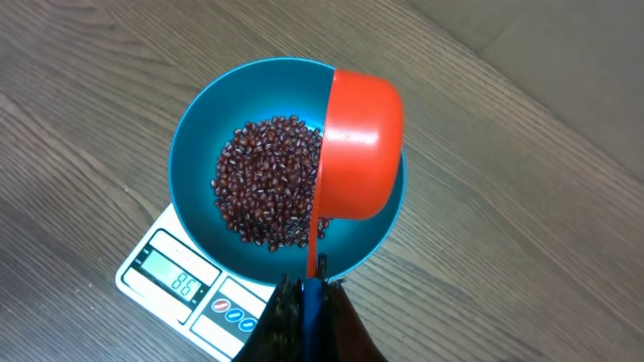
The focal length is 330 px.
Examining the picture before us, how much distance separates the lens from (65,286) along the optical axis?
281 millimetres

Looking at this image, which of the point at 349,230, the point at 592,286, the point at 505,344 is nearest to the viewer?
the point at 349,230

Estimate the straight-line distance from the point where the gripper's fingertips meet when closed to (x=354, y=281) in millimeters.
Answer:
237

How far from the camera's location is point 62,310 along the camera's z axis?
0.277 m

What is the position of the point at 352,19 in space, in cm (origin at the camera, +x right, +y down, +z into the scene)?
(4.0, -18.9, 38.4)

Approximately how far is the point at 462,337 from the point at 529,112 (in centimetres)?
27.5

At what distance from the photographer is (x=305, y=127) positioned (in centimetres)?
29.7

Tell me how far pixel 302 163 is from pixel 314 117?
0.151 ft

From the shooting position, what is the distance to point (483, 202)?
35.9 cm

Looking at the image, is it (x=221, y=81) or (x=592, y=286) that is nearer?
(x=221, y=81)

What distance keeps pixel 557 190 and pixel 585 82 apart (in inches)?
4.77

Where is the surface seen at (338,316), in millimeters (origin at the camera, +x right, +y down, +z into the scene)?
(4, 29, 69)

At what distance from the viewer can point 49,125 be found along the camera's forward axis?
0.307 meters

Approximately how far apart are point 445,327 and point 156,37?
16.59 inches

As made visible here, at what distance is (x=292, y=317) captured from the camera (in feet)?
0.226

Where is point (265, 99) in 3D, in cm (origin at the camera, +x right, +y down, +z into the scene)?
(-4.6, -6.8, 27.6)

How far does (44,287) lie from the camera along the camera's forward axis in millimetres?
279

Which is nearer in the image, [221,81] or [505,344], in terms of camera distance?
[221,81]

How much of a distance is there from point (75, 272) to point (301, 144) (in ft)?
0.750

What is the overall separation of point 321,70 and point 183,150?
0.118 metres

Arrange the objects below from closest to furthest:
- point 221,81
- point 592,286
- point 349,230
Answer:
point 221,81 → point 349,230 → point 592,286

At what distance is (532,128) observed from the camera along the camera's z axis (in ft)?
1.280

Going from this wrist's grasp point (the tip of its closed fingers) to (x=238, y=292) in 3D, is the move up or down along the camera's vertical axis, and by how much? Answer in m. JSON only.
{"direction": "down", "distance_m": 0.063}

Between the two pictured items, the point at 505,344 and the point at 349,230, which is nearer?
the point at 349,230

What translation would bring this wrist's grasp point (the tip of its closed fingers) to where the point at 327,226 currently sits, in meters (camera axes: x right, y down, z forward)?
(0.007, 0.006, 0.188)

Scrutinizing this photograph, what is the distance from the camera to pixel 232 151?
279 millimetres

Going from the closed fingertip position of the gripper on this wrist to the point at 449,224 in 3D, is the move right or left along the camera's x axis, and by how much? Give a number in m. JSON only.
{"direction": "right", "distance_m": 0.139}
